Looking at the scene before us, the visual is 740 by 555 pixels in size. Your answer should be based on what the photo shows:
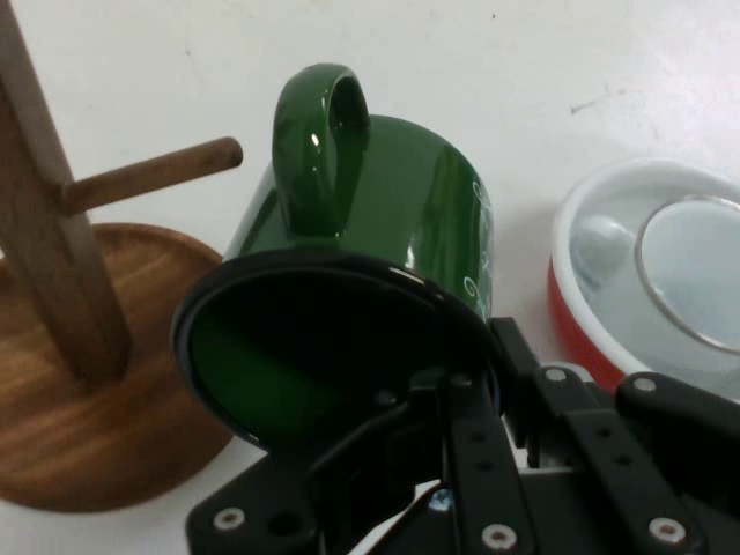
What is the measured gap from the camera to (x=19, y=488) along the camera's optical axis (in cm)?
31.0

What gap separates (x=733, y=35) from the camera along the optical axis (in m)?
0.574

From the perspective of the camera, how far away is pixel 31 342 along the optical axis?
34.7 centimetres

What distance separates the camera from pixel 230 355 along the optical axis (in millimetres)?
204

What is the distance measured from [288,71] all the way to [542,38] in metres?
0.197

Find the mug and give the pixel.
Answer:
(382,198)

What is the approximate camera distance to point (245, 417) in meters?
0.206

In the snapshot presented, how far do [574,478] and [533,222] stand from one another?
336mm

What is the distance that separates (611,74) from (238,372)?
0.422m

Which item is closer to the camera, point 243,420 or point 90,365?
point 243,420

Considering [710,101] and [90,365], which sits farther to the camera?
[710,101]

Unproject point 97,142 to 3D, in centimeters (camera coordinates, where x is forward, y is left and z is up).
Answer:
(41.5, 16.0, 7.9)

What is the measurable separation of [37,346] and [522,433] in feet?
0.890

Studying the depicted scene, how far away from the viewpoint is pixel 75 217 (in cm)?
26.0

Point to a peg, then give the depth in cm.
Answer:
[150,175], 23.2 cm

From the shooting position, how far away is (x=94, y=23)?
462mm

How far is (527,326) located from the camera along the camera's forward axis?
15.60 inches

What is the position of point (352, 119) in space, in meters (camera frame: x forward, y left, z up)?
(0.198, 0.005, 0.044)

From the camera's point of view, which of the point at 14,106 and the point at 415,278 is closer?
the point at 415,278

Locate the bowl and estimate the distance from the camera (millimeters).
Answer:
(575,248), 352 millimeters
